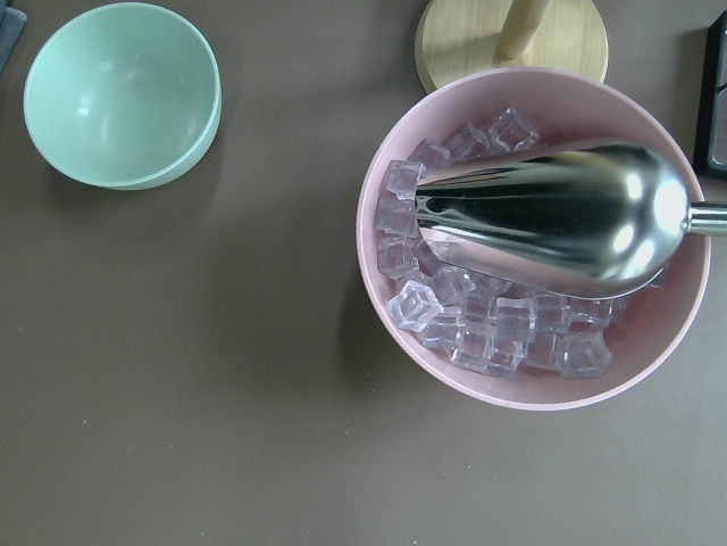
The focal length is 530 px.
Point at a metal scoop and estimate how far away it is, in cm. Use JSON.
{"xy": [584, 222], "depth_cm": 28.4}
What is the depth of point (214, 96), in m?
0.36
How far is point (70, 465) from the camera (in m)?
0.37
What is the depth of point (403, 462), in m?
0.37
